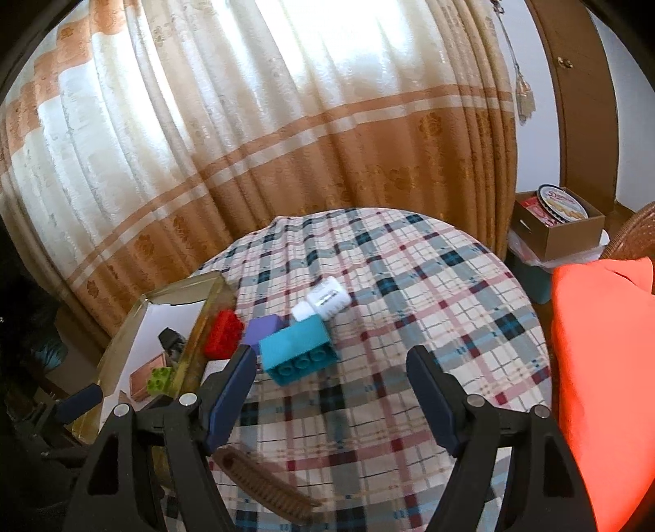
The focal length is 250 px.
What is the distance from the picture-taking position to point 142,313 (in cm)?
35.1

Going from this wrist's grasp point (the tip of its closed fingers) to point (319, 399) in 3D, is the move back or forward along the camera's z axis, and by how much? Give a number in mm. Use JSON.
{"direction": "forward", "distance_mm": 67}

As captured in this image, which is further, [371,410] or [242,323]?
[242,323]

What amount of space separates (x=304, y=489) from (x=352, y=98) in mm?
747

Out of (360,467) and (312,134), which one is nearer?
(360,467)

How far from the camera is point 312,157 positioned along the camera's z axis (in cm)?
53.1

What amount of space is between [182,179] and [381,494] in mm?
762

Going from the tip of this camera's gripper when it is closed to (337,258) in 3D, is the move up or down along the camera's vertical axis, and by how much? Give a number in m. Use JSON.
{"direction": "up", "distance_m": 0.068}

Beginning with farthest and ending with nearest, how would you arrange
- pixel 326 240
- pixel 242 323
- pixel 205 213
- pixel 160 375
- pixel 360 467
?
pixel 205 213 > pixel 326 240 > pixel 242 323 > pixel 160 375 > pixel 360 467

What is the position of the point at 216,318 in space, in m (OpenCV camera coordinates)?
(-0.139, 0.044, 0.283)

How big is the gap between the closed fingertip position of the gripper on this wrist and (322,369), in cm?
10.1

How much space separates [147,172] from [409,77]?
0.768 meters

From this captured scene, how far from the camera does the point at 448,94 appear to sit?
465 millimetres

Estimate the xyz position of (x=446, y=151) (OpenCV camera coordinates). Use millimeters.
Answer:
(347, -392, 623)

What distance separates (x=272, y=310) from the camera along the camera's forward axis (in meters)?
0.309

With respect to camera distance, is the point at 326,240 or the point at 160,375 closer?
the point at 160,375

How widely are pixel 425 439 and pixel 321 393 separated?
0.096 metres

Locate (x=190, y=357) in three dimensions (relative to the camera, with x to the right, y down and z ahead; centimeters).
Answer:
(-14.4, 7.8, 22.1)

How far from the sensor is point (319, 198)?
604mm

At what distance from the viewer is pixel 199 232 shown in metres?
0.658

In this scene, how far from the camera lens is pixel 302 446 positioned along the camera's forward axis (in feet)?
0.548

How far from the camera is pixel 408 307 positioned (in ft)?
0.777

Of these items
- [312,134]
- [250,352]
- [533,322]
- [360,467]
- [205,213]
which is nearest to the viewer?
[250,352]

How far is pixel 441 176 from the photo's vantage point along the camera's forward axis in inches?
27.21

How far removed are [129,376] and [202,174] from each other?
52.6 cm

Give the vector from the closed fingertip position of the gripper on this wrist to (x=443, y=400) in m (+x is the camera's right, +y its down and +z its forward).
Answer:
(0.037, 0.004, -0.056)

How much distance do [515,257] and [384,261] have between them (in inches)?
31.38
